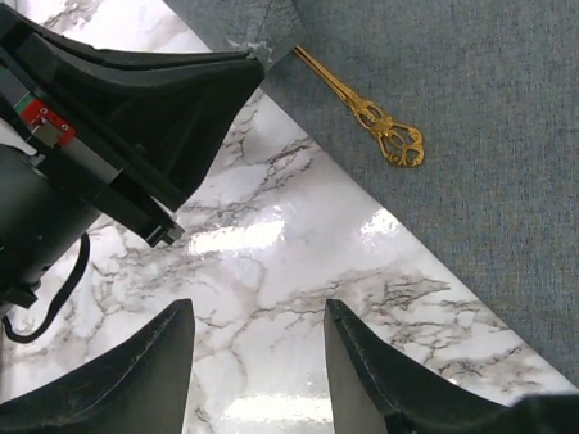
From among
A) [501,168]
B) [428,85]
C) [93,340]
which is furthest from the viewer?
[93,340]

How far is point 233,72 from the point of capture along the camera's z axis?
246 mm

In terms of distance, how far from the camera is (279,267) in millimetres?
350

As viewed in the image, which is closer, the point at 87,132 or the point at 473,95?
the point at 87,132

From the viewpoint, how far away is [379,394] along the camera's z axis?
0.08 metres

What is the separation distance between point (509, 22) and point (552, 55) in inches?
1.26

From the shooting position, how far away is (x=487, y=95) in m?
0.30

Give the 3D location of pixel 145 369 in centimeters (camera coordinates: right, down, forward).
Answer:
(-2.8, 2.9, 9.4)

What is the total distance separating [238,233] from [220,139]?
118mm

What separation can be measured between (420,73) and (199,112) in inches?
5.88

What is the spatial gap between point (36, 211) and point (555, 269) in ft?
0.85

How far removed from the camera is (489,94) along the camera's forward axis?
29.9 centimetres

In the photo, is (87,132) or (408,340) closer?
(87,132)

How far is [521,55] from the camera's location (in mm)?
294

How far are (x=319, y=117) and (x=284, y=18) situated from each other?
0.09 meters

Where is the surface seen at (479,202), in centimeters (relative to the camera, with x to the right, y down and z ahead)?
(11.1, -0.8, 29.7)

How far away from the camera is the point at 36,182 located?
0.637 feet

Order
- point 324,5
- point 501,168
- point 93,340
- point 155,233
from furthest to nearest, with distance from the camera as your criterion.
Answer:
point 93,340, point 324,5, point 501,168, point 155,233

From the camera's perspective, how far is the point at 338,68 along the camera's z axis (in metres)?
0.34

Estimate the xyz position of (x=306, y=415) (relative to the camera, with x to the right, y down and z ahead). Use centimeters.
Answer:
(1.1, 13.4, 33.4)

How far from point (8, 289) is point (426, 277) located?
8.91 inches

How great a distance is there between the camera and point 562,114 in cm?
28.2

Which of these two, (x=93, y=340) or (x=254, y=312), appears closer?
(x=254, y=312)
